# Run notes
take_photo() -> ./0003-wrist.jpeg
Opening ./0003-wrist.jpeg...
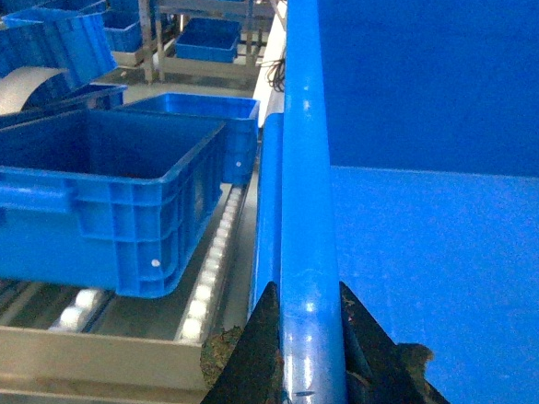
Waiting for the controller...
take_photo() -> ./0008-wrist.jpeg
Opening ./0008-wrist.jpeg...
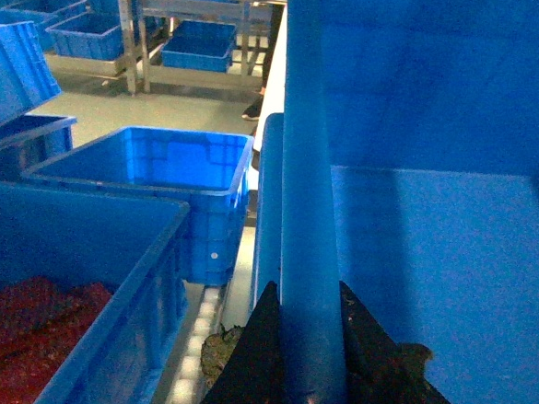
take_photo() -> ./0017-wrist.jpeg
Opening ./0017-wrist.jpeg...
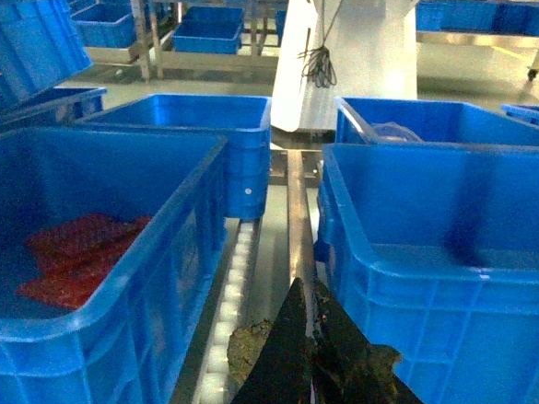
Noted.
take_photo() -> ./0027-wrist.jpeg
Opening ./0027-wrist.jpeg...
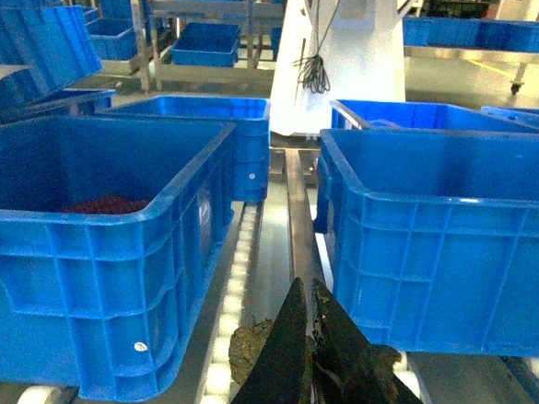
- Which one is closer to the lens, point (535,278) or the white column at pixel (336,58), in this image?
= point (535,278)
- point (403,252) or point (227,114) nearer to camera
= point (403,252)
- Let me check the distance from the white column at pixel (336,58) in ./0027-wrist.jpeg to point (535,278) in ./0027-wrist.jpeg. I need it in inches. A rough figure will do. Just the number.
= 44
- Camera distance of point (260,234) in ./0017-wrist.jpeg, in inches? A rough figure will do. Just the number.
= 26
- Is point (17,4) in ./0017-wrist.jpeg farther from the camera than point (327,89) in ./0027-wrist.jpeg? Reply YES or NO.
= NO
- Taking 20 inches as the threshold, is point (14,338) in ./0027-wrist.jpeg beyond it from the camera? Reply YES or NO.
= NO
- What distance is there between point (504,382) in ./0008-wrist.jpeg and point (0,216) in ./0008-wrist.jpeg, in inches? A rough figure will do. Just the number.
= 24
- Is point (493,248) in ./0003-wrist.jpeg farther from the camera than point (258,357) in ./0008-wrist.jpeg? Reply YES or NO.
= YES
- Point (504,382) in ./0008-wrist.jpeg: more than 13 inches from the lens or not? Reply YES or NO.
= NO
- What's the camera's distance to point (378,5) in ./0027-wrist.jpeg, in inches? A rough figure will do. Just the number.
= 49
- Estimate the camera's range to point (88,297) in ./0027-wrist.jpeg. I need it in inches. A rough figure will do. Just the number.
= 10
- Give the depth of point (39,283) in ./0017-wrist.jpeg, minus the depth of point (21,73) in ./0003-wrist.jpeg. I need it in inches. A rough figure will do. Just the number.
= -15
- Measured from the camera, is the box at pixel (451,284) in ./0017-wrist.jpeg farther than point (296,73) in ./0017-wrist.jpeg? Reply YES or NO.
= NO
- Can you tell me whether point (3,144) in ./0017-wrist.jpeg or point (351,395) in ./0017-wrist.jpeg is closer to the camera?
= point (351,395) in ./0017-wrist.jpeg
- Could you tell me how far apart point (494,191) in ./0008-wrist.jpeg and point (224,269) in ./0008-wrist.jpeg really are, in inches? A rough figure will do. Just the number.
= 16
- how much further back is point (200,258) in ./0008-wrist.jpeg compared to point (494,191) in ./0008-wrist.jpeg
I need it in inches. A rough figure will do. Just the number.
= 11
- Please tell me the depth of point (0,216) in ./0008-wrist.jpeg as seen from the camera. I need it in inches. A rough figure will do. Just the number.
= 21
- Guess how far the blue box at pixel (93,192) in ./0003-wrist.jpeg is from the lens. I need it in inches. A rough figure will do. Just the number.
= 16
